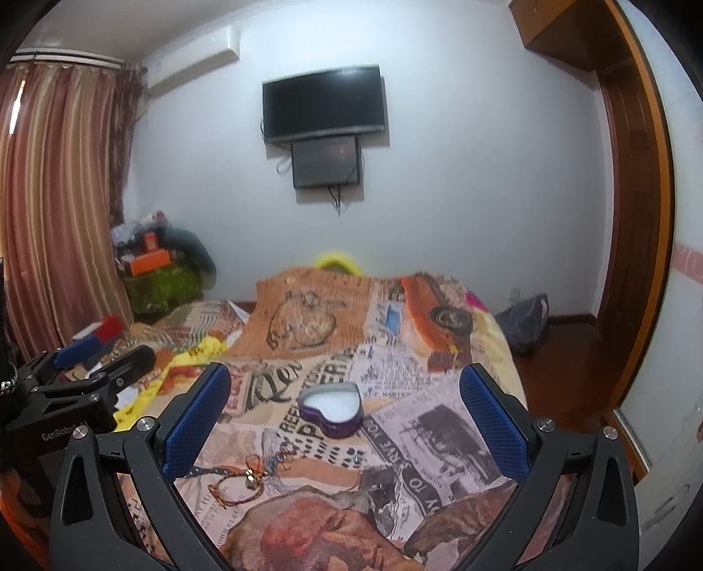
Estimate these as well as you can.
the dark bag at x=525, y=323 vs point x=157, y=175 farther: point x=157, y=175
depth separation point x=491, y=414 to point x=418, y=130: 4.1 feet
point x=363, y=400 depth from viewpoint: 1.4 feet
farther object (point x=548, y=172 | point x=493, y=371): point x=548, y=172
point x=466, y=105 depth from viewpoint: 4.0 feet
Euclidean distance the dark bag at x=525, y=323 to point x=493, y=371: 3.3 feet
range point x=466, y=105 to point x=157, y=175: 7.4 feet
